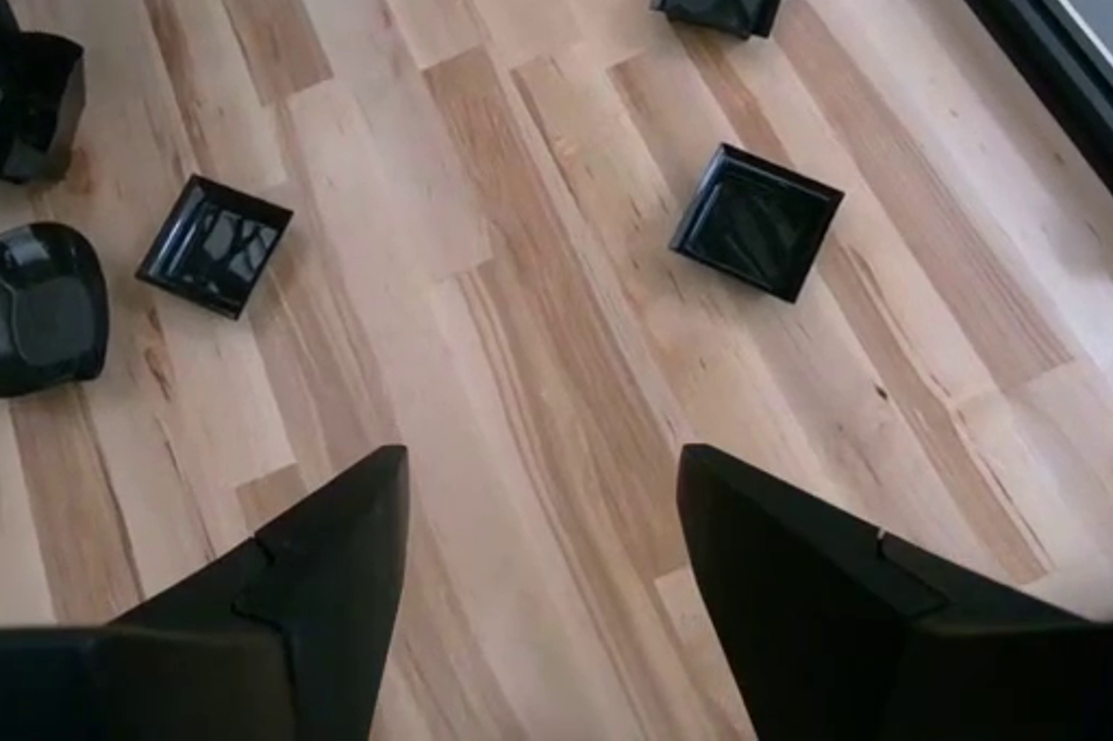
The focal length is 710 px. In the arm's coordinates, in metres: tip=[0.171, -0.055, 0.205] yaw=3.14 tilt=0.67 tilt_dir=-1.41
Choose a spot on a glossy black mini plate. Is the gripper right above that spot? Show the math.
Glossy black mini plate: at (761, 211)
Spot straight below the gripper: (574, 531)
Offset right in the image ~ 0.095 m
Offset up in the image ~ 0.147 m
Image right, in the arm's axes = (cos(yaw), sin(yaw)) = (cos(3.14), sin(3.14)) = (-1.000, 0.002)
Image up, in the arm's axes = (-sin(yaw), cos(yaw)) = (-0.002, -1.000)
Move = offset right * image right + offset up * image up = 0.095 * (-1.000, 0.002) + 0.147 * (-0.002, -1.000) = (-0.095, -0.147) m
New position = tip + move = (0.171, -0.055) + (-0.095, -0.147) = (0.076, -0.202) m
Distance to move = sqrt((-0.095)**2 + (-0.147)**2) = 0.175 m
Lined up (within 0.02 m)? 0.175 >= 0.02, so no
